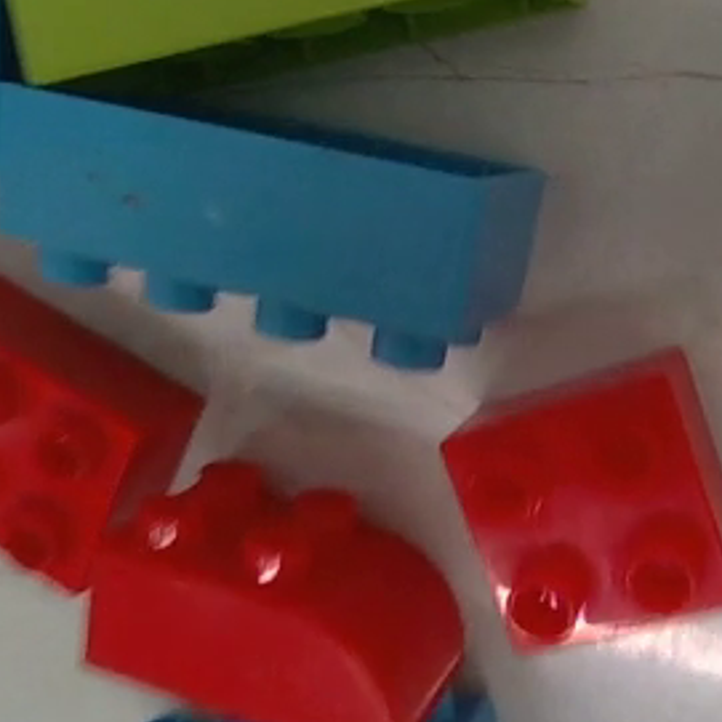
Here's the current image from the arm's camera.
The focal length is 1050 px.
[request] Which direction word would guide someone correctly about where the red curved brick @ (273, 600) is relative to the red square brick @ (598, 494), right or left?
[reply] Left.
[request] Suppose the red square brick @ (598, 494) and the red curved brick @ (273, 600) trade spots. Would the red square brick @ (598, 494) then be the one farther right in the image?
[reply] No.
